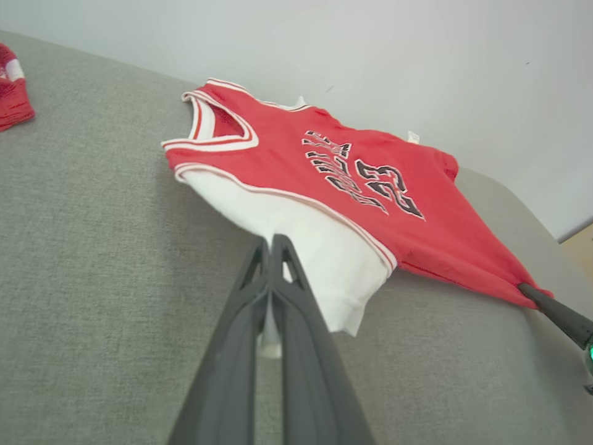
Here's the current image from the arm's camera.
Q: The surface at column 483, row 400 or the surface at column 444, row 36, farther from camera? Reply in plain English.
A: Depth comparison of the surface at column 483, row 400 and the surface at column 444, row 36: the farther is the surface at column 444, row 36.
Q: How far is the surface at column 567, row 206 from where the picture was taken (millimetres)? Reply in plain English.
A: The distance from the camera to the surface at column 567, row 206 comes out to 1133 millimeters.
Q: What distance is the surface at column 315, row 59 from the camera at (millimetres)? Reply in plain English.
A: The estimated depth of the surface at column 315, row 59 from the camera is 540 millimeters.
